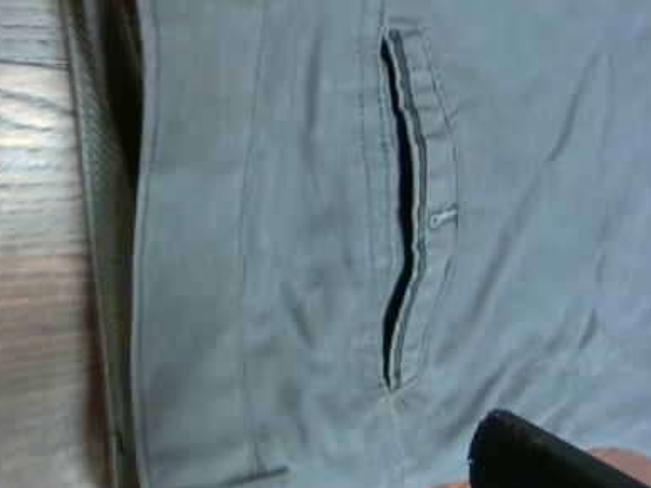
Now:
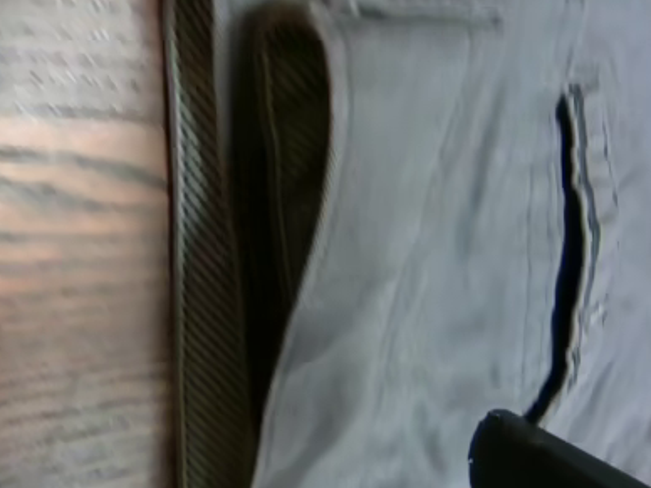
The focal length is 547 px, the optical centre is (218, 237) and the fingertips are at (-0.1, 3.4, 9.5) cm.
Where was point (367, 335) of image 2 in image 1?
[221, 216]
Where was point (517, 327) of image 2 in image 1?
[362, 221]
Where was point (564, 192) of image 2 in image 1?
[394, 114]
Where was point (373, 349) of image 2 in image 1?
[231, 229]
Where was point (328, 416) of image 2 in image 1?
[194, 283]
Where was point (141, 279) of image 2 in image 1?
[60, 181]
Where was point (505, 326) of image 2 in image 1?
[352, 220]
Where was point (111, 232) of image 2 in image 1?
[37, 145]
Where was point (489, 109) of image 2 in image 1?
[310, 47]
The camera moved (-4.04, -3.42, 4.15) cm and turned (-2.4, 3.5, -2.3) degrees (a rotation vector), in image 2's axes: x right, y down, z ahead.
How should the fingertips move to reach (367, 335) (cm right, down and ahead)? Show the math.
In image 1: (221, 216)
Lens distortion: small
With the camera's turn undone = (221, 216) rotated by (2.4, -3.5, 2.3) degrees = (189, 192)
Disparity in x = 189 - 367 = -178 px
Pixels from centre = 189 - 218 = -29 px
Depth = (focal length * move right - pixels from centre * move ahead) / disparity = (547 * (-4.04) - (-29) * 4.15) / (-178) = (-2209.88 - (-120.35)) / (-178) = -2089.53 / (-178) = 11.7 cm
Right of the camera = (x - centre x) * depth / focal length = (367 - 218) * 11.7 / 547 = 3.2 cm
Down from the camera = (y - centre y) * depth / focal length = (335 - 237) * 11.7 / 547 = 2.1 cm
From the fingertips = (right, down, depth) - fingertips = (3.2, 2.1, 11.7) - (-0.1, 3.4, 9.5) = (3.3, -1.3, 2.2) cm
Between the fingers? no
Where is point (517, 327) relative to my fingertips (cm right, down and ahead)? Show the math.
In image 1: (362, 221)
Lens distortion: small
With the camera's turn undone = (362, 221) rotated by (2.4, -3.5, 2.3) degrees = (328, 203)
Disparity in x = 328 - 517 = -189 px
Pixels from centre = 328 - 218 = 110 px
Depth = (focal length * move right - pixels from centre * move ahead) / disparity = (547 * (-4.04) - 110 * 4.15) / (-189) = (-2209.88 - 456.5) / (-189) = -2666.38 / (-189) = 14.1 cm
Right of the camera = (x - centre x) * depth / focal length = (517 - 218) * 14.1 / 547 = 7.7 cm
Down from the camera = (y - centre y) * depth / focal length = (327 - 237) * 14.1 / 547 = 2.3 cm
From the fingertips = (right, down, depth) - fingertips = (7.7, 2.3, 14.1) - (-0.1, 3.4, 9.5) = (7.8, -1.1, 4.6) cm
Between the fingers? no
